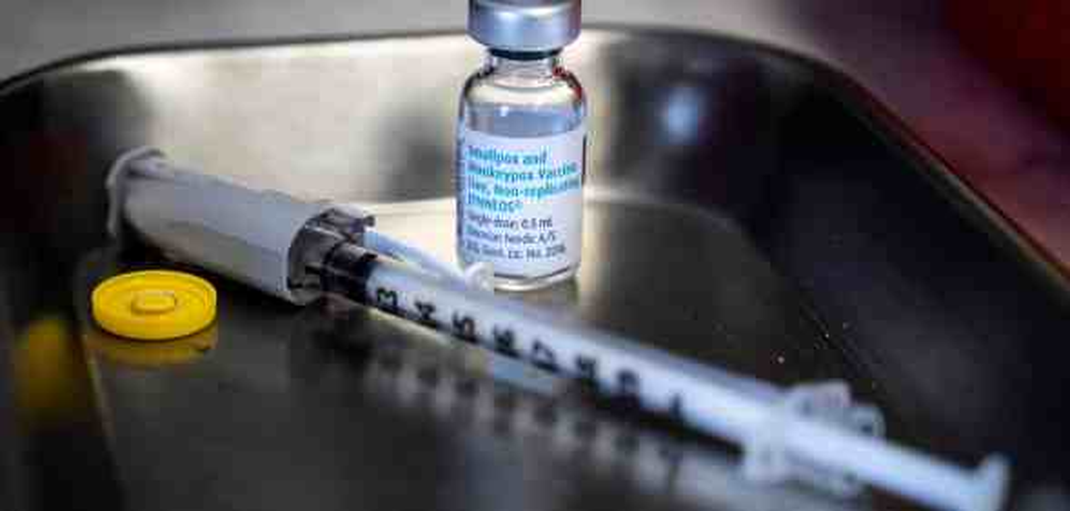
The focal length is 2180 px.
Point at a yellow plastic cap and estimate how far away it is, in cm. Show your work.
Pixel: (155, 304)
Endpoints: (93, 306), (215, 302)
Size in pixels = sqrt((215 - 93)^2 + (306 - 302)^2) = 122 px
True size ≈ 1.5 cm
Distance = focal length * true size / size in pixels = 2180 * 1.5 / 122 = 26.8 cm
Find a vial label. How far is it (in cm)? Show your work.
Pixel: (520, 200)
Endpoints: (515, 139), (527, 277)
Size in pixels = sqrt((527 - 515)^2 + (277 - 139)^2) = 139 px
True size ≈ 1.7 cm
Distance = focal length * true size / size in pixels = 2180 * 1.7 / 139 = 26.7 cm
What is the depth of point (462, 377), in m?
0.265
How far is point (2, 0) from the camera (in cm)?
30.7
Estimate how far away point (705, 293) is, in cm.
28.6
